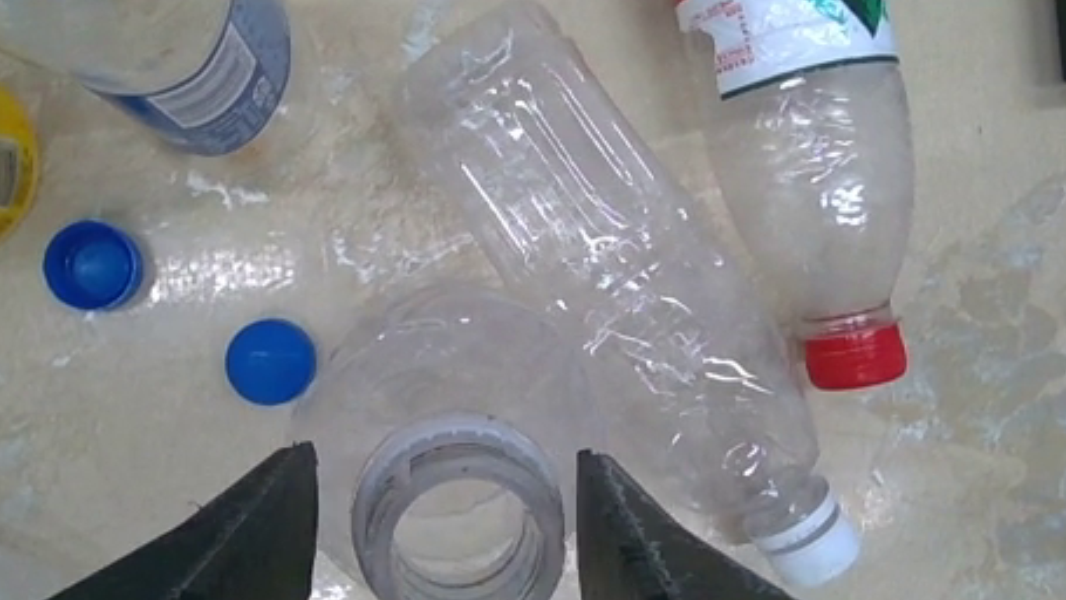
Quick one: depth of the white cap seen at 818,547, in inches? Roughly is fine. Reply in plain English.
=> Seen from the camera, the white cap seen at 818,547 lies at a depth of 12 in.
